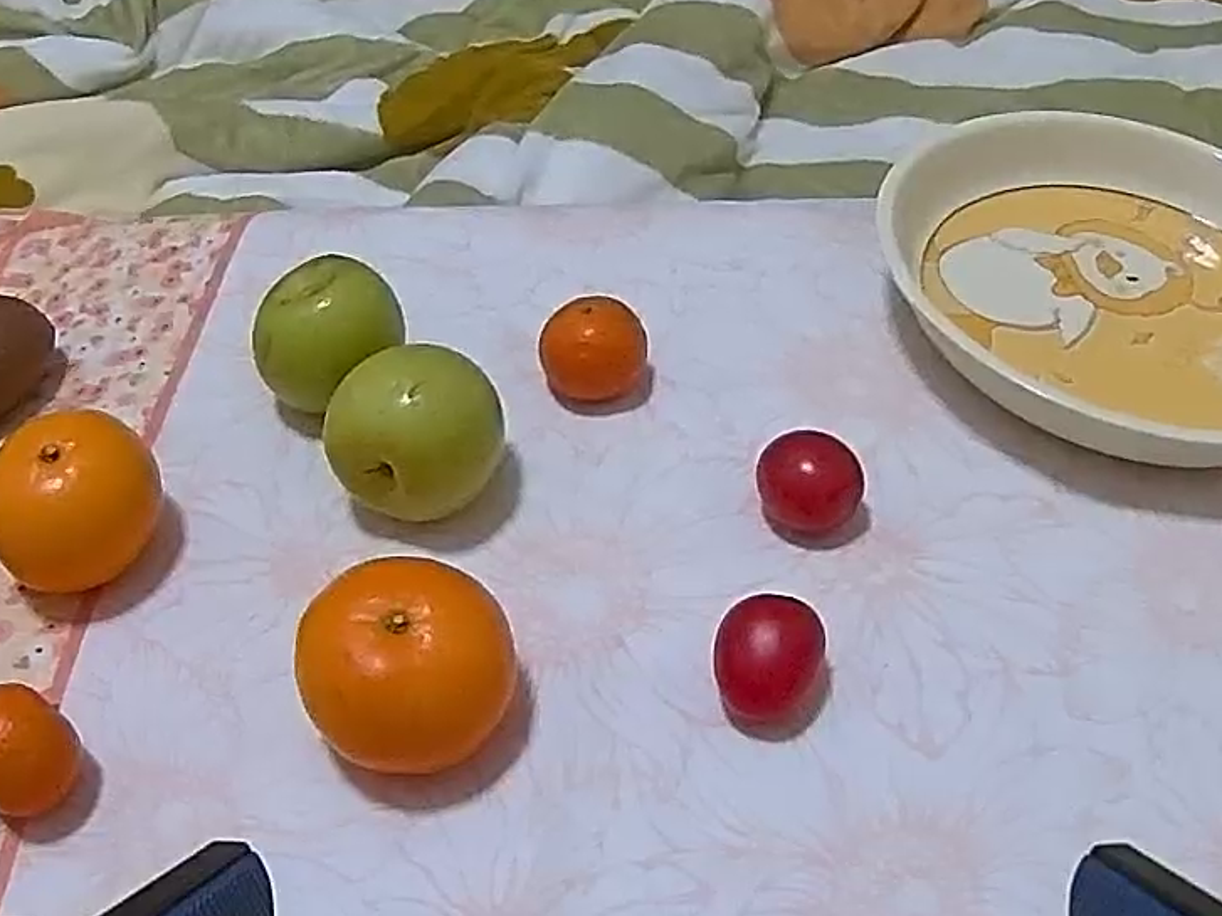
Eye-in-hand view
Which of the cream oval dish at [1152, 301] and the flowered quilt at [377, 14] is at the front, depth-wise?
That would be the cream oval dish.

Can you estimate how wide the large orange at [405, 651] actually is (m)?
0.057 m wide.

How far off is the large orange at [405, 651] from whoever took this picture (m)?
0.306 m or so.

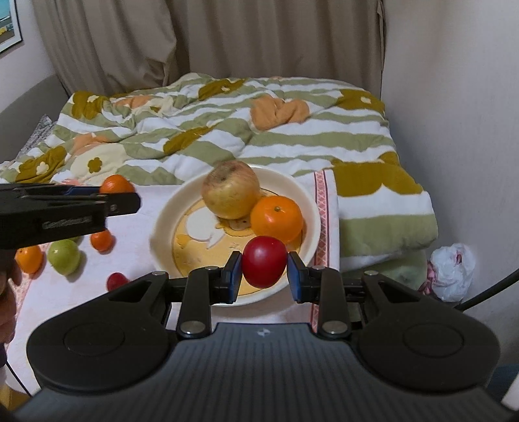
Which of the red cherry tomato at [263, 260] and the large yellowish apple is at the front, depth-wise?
That would be the red cherry tomato.

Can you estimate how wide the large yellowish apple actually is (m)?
0.068 m wide.

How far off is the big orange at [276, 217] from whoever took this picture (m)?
0.253 m or so.

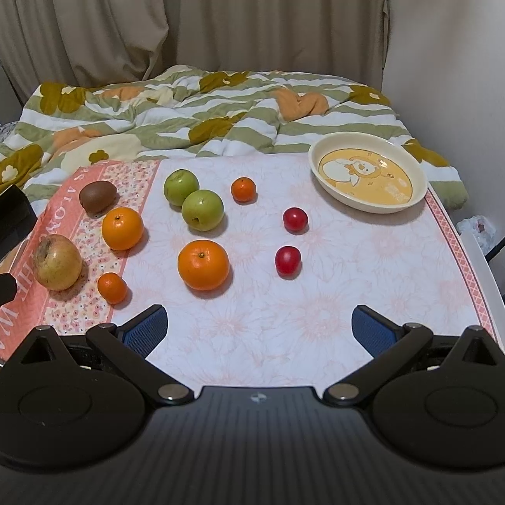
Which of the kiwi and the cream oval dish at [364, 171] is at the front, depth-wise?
That would be the kiwi.

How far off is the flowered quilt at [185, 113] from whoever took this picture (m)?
0.980 m or so.

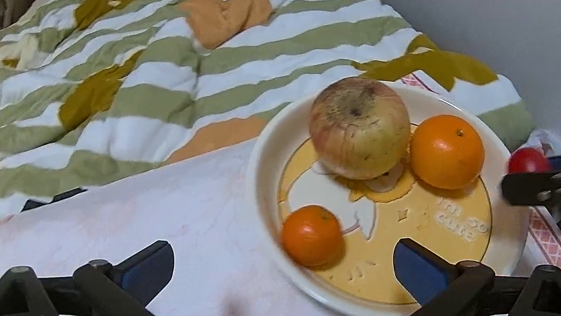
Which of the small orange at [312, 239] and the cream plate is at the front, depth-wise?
That would be the small orange.

